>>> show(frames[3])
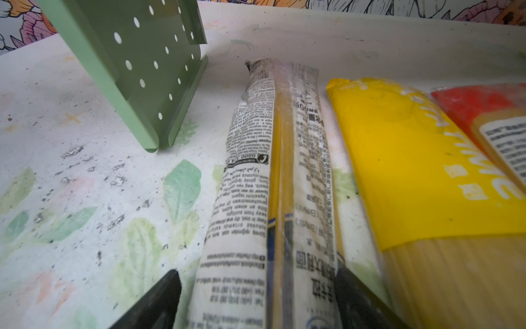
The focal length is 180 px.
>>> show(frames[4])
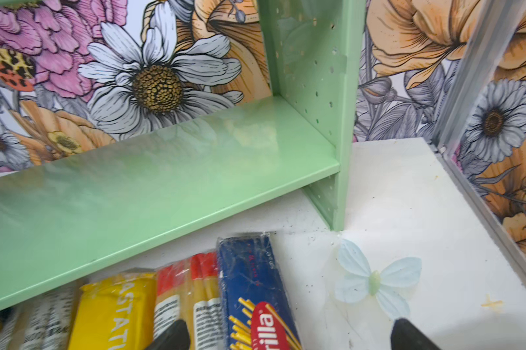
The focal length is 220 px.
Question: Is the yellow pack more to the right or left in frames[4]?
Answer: left

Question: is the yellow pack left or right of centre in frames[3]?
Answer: right

